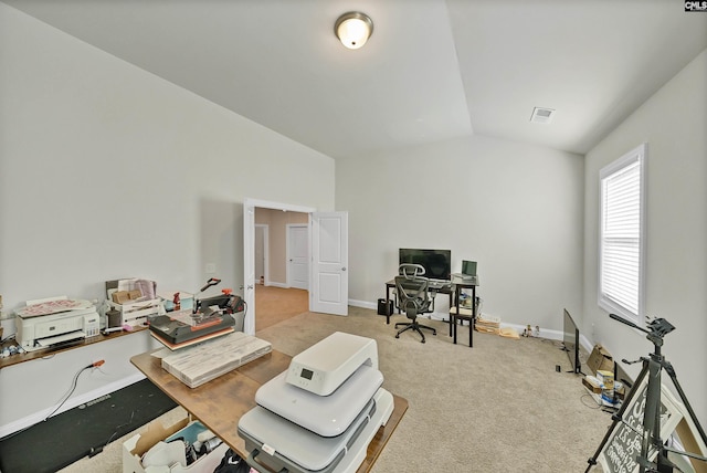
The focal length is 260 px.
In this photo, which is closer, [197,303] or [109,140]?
[197,303]

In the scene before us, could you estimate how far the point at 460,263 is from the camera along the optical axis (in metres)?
4.34

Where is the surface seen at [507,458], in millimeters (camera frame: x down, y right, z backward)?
(1525, 1061, -1769)

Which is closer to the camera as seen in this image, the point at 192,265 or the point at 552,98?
the point at 552,98

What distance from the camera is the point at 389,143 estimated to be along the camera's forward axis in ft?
15.1

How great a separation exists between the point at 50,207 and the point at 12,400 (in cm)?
147

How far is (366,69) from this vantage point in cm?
257

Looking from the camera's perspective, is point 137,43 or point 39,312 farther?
point 137,43

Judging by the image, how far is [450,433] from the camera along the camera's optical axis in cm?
197

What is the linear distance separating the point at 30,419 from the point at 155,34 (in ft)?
10.6

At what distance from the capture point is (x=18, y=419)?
1.93m

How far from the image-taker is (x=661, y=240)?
6.39 feet

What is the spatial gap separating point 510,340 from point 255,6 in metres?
4.70

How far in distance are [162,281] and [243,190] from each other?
1.51 metres

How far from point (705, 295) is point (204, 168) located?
4.39 meters

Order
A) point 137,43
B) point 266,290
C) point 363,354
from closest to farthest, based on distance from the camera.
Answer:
point 363,354, point 137,43, point 266,290

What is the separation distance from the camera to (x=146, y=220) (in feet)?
8.67

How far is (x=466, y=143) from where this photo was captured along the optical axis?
4277mm

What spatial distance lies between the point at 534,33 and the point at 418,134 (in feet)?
7.95

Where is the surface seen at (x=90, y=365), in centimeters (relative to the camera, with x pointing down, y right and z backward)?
(114, -233, -228)

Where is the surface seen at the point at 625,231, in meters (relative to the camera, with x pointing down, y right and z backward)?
(-0.05, 2.68, -2.53)

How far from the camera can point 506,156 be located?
3994 millimetres

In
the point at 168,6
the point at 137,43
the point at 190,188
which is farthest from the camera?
the point at 190,188
